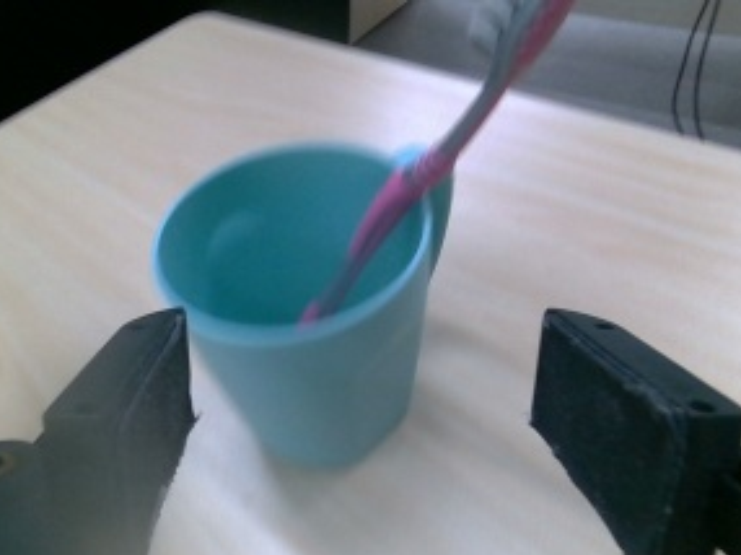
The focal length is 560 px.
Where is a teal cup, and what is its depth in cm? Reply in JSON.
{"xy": [255, 234], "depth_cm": 22.0}
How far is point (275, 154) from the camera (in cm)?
20.2
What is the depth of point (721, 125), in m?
1.35
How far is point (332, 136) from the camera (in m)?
0.38
